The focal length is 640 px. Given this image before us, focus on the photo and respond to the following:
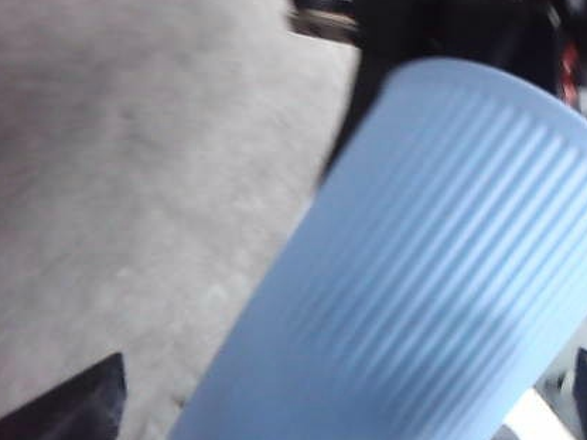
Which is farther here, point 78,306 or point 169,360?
point 169,360

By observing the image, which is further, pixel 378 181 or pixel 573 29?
pixel 573 29

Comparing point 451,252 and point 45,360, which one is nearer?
point 451,252

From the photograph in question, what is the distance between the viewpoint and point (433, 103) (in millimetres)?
133

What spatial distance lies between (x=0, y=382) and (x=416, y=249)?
0.21 metres

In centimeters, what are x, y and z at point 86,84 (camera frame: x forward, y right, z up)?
(36.6, -11.3, 7.5)

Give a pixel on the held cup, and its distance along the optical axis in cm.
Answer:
(432, 320), 12.4 cm

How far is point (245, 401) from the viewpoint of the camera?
0.13 m

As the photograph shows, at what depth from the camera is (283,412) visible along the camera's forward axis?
0.421 feet

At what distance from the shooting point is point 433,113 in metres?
0.13

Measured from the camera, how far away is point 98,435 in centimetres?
11.2

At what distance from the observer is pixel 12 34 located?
0.34 metres

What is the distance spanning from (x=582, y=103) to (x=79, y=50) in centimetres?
27.6

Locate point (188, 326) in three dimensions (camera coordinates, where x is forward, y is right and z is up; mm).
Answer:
(351, -56, -57)

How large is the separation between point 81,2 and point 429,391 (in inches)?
13.47

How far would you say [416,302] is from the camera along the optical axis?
12.4 centimetres

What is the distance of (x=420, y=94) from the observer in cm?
13.6

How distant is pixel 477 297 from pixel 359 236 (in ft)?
0.09
